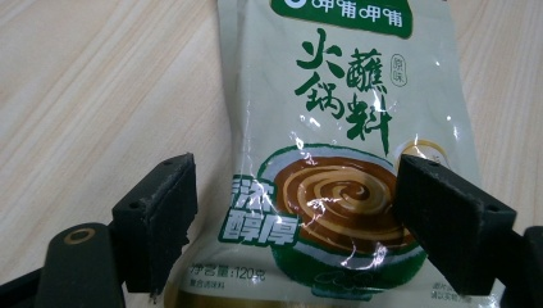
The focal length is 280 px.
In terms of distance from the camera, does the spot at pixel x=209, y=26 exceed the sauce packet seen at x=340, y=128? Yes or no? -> Yes.
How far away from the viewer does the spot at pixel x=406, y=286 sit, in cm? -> 8.7 cm.
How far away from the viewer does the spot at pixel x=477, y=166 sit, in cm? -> 12.8 cm.
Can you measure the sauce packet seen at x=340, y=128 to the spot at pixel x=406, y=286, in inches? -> 2.4 in.
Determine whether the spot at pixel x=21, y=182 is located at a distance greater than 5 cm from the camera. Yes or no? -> Yes.
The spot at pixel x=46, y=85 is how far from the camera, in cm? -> 12.1 cm.
